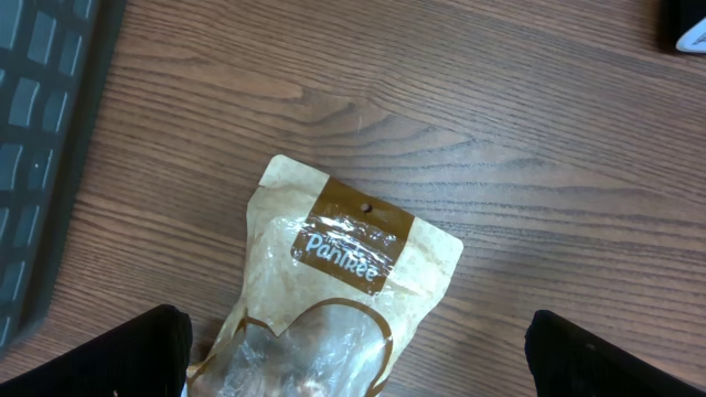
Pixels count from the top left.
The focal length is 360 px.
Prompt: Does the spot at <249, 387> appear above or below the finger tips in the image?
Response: Below.

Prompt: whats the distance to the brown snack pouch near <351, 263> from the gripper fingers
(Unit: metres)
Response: 0.156 m.

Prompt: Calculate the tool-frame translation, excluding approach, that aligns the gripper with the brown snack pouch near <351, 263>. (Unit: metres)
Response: Left: 0.002 m / down: 0.078 m.

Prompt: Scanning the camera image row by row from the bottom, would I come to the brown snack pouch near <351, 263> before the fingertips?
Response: No.

